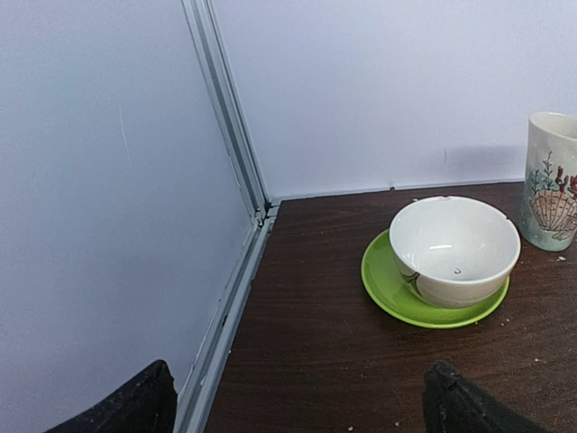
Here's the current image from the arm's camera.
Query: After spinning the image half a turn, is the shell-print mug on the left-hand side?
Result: yes
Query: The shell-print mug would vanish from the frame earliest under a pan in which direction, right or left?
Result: left
